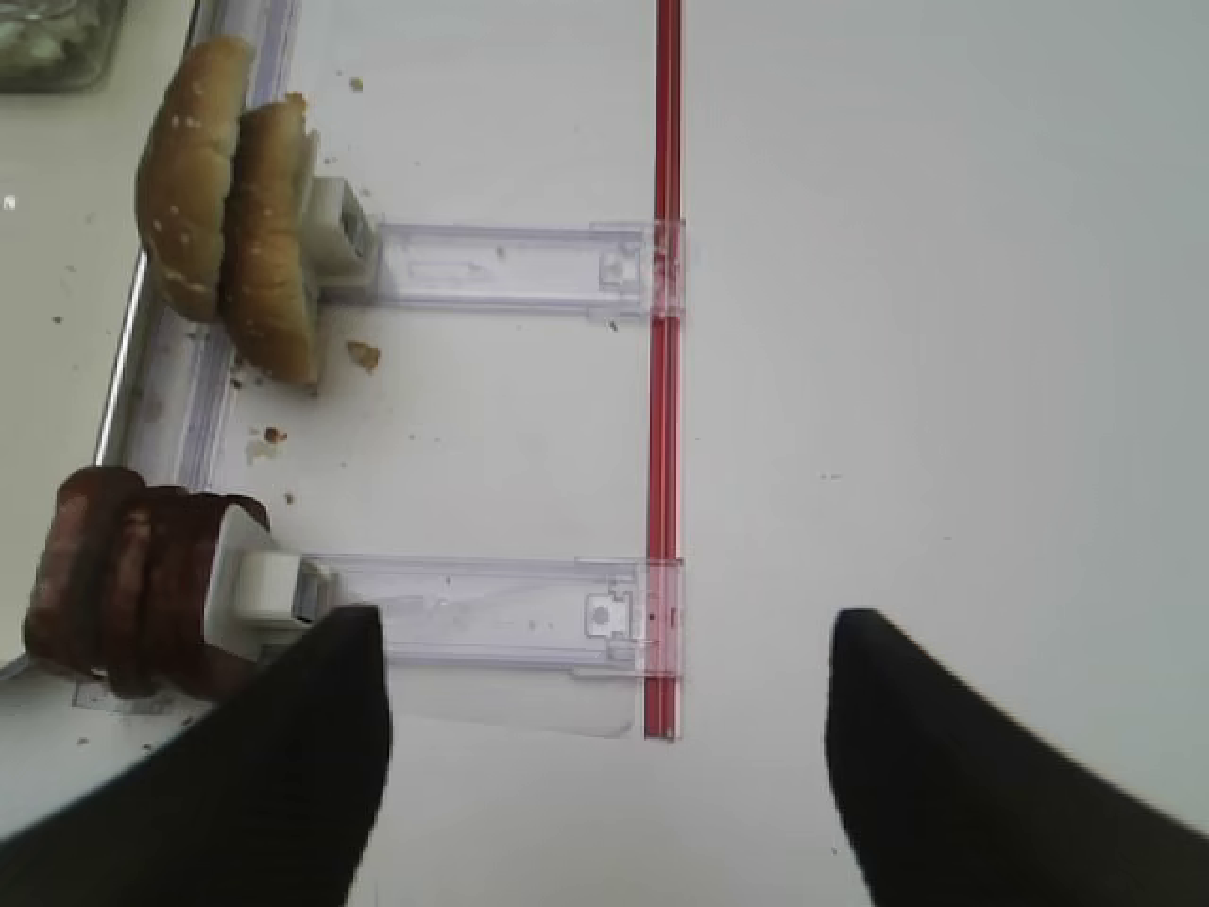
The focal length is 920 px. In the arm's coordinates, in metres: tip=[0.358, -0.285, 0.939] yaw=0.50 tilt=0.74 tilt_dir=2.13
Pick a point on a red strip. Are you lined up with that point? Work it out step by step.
Red strip: at (662, 722)
Spot straight below the gripper: (634, 734)
Error right in the picture ≈ 0.009 m
Error up in the picture ≈ 0.003 m
Picture right, in the arm's axes = (cos(yaw), sin(yaw)) = (cos(0.50), sin(0.50)) = (0.878, 0.479)
Picture up, in the arm's axes = (-sin(yaw), cos(yaw)) = (-0.479, 0.878)
Move = error right * picture right + error up * picture up = 0.009 * (0.878, 0.479) + 0.003 * (-0.479, 0.878) = (0.006, 0.007) m
New position = tip + move = (0.358, -0.285) + (0.006, 0.007) = (0.364, -0.278) m
Distance to move = sqrt(0.006^2 + 0.007^2) = 0.009 m
Lined up (within 0.02 m)? 0.009 < 0.02, so yes
